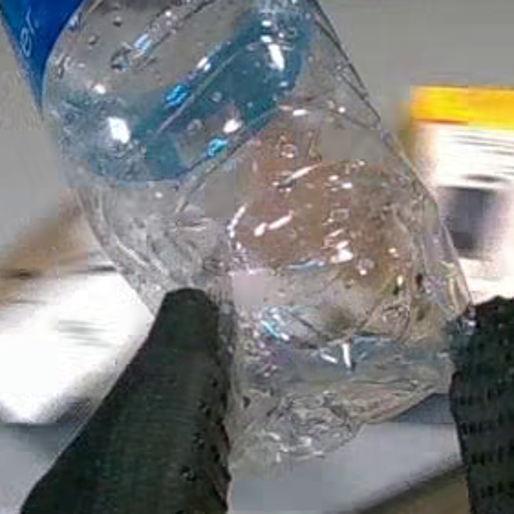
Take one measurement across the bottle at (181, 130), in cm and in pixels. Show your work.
True span ≈ 5.2 cm
Edges: (77, 191), (336, 40)
Span in pixels = √((336 − 77)² + (191 − 40)²) = 300 px
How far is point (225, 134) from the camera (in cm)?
11.0
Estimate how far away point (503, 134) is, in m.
0.42
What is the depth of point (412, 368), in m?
0.10
